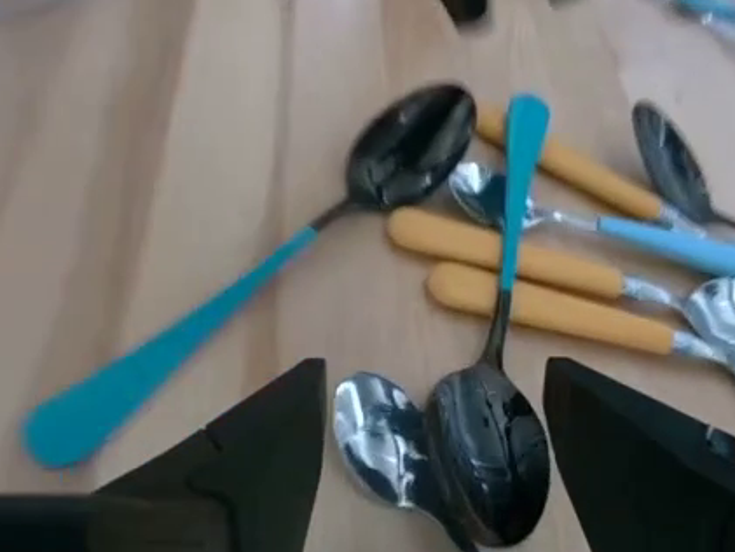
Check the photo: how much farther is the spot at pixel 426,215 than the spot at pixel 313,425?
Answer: 0.133 meters
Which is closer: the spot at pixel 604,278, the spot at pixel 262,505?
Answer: The spot at pixel 262,505
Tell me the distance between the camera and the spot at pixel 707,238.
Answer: 0.257 meters
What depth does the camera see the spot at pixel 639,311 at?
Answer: 0.228 meters
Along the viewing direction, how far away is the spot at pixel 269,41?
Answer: 0.270 meters
